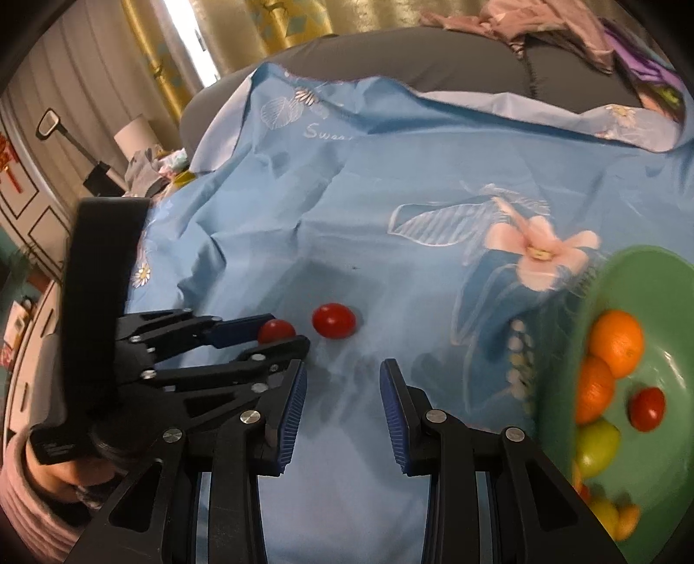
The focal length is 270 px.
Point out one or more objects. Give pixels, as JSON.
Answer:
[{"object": "red tomato", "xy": [646, 409]}, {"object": "green bowl", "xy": [676, 303]}]

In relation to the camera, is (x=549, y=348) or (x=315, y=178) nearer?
(x=549, y=348)

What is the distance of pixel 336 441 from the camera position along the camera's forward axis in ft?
0.484

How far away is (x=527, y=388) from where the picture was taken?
0.344 ft

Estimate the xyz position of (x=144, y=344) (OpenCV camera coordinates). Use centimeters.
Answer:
(-11.1, 2.6, 11.5)

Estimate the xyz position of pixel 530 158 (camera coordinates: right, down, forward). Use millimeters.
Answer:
(238, -180, 249)

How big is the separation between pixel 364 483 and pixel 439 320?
0.118m

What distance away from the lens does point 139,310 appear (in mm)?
269

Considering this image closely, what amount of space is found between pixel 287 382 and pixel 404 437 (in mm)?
49

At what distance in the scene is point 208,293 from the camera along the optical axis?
0.250m

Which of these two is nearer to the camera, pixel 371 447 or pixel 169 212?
pixel 371 447

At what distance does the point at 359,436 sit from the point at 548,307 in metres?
0.137

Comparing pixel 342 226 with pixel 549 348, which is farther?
pixel 342 226

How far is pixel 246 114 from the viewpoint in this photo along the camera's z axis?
41.0 cm

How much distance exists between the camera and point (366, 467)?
0.435 ft

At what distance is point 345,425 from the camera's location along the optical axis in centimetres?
15.2

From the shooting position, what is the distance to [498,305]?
0.144 m

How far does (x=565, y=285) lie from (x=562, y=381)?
8.6cm
